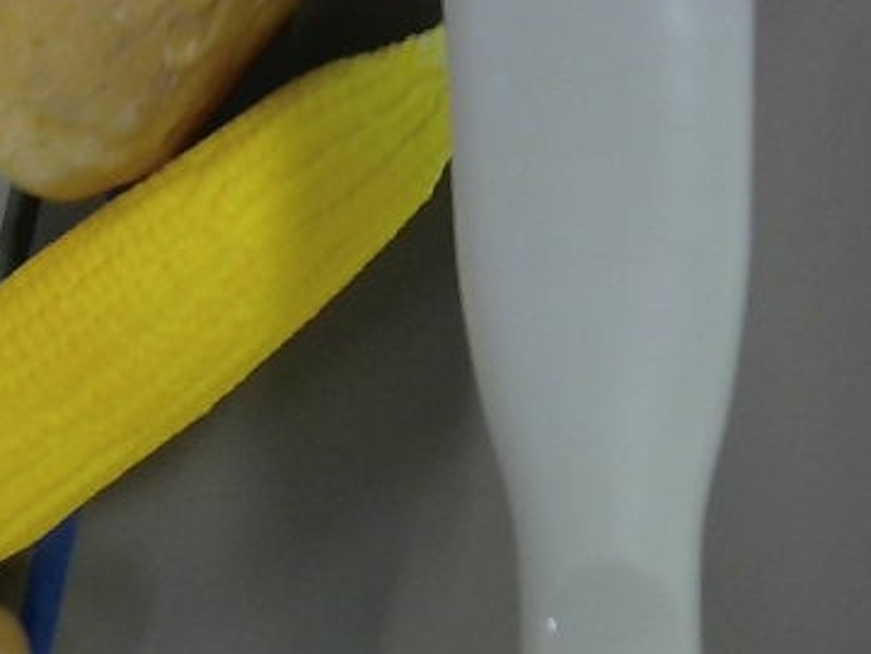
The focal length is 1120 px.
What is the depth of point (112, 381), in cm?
24.1
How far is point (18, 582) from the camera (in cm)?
29.8
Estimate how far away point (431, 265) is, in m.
0.28
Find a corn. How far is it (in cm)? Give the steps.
Location: (139, 320)
Endpoints: (63, 238), (197, 416)
Size in the image = sqrt((197 - 63)**2 + (416 - 238)**2) = 223 px
True size ~ 4.8 cm
Depth = focal length * true size / size in the image = 1120 * 4.8 / 223 = 24.1 cm
